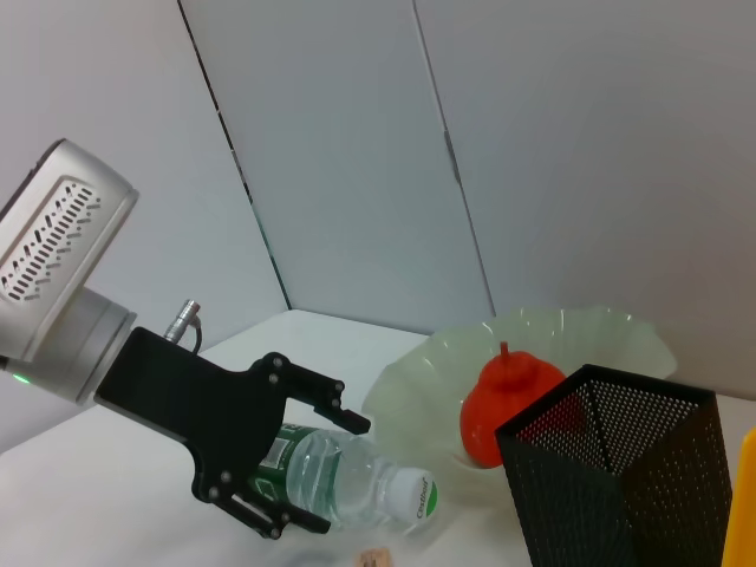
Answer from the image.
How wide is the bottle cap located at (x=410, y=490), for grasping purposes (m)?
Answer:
0.032
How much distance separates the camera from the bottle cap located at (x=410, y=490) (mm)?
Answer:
439
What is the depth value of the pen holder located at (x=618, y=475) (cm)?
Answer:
28.2
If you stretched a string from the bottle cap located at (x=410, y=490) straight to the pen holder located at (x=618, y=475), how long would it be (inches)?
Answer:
7.2
